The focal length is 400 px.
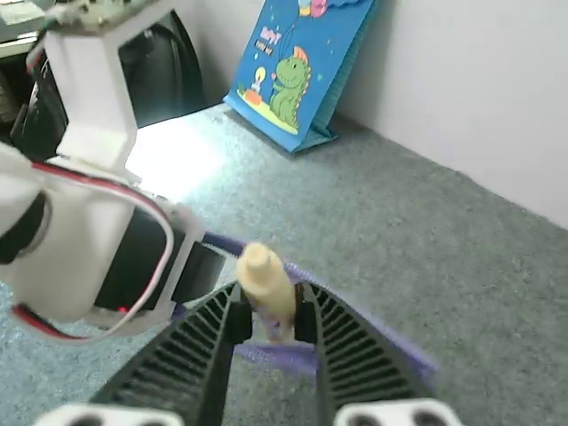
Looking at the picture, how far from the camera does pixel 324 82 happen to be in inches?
20.61

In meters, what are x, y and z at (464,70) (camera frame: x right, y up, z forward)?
(0.197, 0.164, 0.462)

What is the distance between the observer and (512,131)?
0.45 metres

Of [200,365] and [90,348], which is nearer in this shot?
[200,365]

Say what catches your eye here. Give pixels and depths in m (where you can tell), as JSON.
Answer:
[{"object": "pouch", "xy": [266, 354]}, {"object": "cream stick", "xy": [265, 280], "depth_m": 0.116}]

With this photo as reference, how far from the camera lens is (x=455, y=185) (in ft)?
1.64

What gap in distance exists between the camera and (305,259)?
40.6 centimetres

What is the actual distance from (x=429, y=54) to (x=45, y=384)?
51.5cm

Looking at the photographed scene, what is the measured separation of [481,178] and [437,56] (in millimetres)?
158

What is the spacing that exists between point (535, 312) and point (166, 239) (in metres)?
0.34

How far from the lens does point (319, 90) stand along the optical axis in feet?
1.74

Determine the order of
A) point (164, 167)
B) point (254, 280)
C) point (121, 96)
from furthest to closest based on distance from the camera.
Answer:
1. point (164, 167)
2. point (121, 96)
3. point (254, 280)

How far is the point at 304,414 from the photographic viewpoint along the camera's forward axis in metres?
0.29

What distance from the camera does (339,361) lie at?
91 mm

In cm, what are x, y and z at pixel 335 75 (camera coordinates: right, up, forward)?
(5.5, 17.7, 51.4)

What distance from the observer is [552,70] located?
39.3 centimetres

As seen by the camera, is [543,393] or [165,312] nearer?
[165,312]

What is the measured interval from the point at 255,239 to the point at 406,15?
1.080 ft
